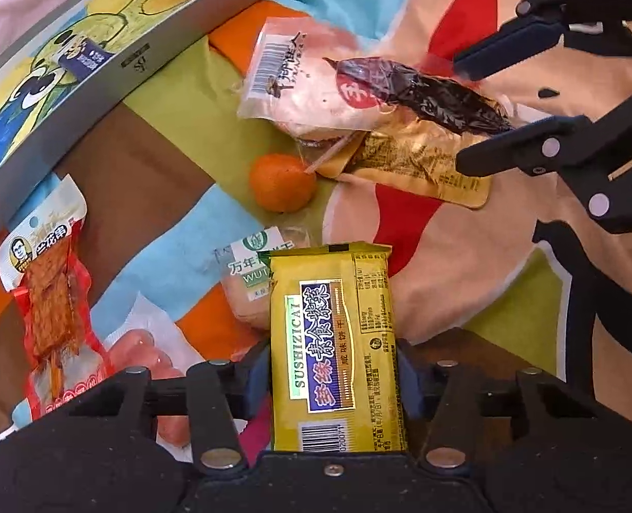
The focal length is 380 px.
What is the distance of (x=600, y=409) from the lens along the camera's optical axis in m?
0.063

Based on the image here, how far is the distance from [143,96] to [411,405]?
0.808ft

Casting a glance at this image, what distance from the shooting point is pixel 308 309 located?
0.143 meters

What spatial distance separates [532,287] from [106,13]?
45.9cm

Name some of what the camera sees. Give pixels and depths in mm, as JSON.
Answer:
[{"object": "orange fruit", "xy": [281, 182], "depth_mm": 200}, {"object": "yellow biscuit pack", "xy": [337, 348], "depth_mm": 137}, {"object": "colourful patchwork bed cover", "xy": [165, 117], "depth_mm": 222}]

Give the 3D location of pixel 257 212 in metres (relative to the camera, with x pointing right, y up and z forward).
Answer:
(-0.034, 0.025, 0.216)

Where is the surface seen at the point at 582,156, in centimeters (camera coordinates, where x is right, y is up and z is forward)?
(8.1, 3.0, 9.3)

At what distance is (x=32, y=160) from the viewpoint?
197mm

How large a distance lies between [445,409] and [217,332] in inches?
5.34

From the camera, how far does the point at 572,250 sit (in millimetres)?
151

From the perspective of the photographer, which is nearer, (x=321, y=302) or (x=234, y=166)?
(x=321, y=302)

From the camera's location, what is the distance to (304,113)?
150 millimetres

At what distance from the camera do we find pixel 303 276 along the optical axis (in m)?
0.150

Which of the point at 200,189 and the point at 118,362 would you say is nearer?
the point at 118,362

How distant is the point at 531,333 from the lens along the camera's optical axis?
14.3 centimetres

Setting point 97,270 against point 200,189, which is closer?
point 97,270

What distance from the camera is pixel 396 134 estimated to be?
0.205 meters

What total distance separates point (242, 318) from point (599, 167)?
0.508 feet
